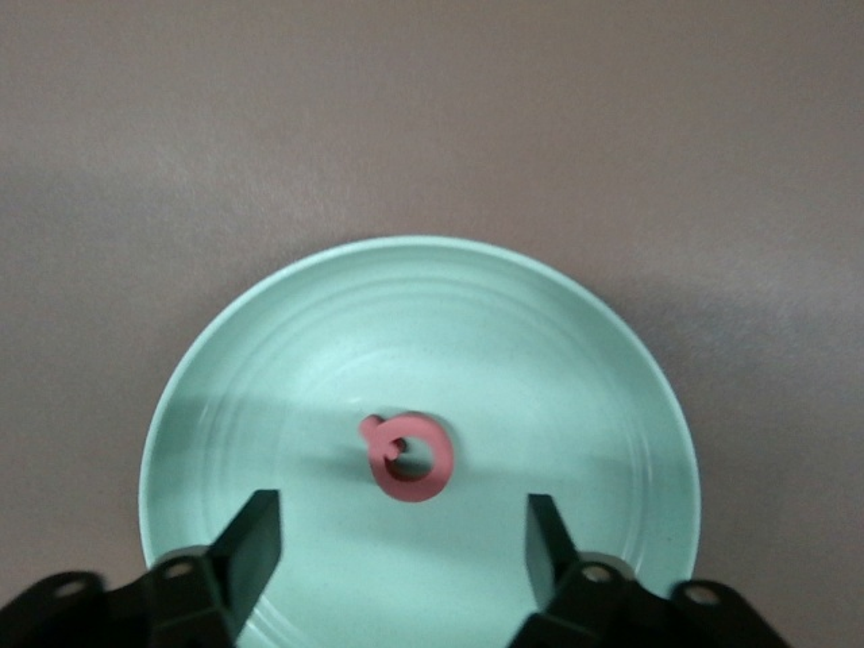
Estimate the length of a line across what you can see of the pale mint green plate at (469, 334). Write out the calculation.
Actual span ≈ 18.9 cm
Edges: (147, 442), (690, 442)
Apparent span = 690 − 147 = 543 px
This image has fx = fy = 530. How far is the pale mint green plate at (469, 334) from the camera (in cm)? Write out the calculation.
Depth = focal length × actual span ÷ apparent span = 530 × 18.9 ÷ 543 = 18.4 cm
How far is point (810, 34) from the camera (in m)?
0.19
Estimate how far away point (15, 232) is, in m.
0.20
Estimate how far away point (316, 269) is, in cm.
17.9
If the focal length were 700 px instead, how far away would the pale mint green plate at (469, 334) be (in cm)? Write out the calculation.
Depth = focal length × actual span ÷ apparent span = 700 × 18.9 ÷ 543 = 24.4 cm
